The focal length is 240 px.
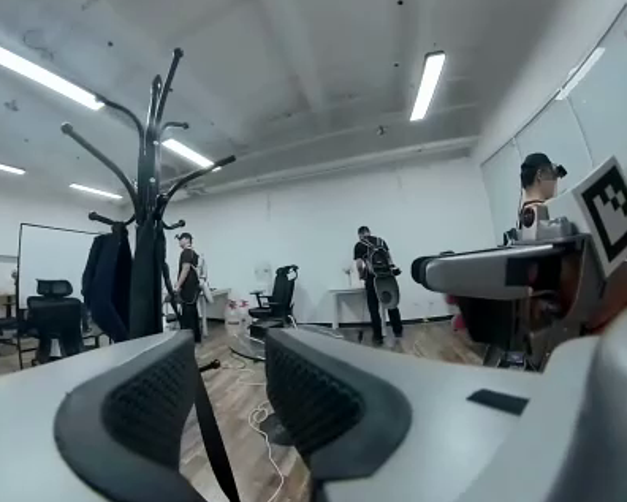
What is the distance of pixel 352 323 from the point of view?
4.325 m

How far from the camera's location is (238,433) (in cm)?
150.2

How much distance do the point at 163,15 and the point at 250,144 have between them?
9.727 feet

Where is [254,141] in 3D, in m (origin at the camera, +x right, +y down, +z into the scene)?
(-1.082, -2.149, 4.284)

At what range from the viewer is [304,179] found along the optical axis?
14.895 ft

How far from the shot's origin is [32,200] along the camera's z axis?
2423 mm

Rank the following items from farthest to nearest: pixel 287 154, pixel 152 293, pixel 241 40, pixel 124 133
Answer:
pixel 287 154
pixel 124 133
pixel 241 40
pixel 152 293

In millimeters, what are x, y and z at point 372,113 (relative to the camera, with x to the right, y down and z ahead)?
(1152, -2325, 3888)

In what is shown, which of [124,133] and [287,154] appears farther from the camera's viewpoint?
[287,154]

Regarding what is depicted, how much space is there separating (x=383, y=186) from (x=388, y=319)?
222.4 centimetres

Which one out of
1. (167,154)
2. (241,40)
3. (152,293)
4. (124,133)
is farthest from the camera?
(167,154)

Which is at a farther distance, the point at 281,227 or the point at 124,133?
the point at 281,227

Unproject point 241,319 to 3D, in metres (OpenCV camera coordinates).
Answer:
(-1.293, 1.316, 4.352)

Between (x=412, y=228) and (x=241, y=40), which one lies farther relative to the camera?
(x=412, y=228)

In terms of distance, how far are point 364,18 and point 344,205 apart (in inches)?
114.76

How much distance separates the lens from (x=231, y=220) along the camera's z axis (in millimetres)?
4742

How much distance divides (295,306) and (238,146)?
3308 mm

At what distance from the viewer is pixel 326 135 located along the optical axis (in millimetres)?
4057

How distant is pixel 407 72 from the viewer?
3109mm

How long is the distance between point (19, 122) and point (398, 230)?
639.2 cm

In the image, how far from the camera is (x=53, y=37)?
81.9 centimetres

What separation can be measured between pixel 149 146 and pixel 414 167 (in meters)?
4.587

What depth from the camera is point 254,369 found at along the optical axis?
8.843 ft
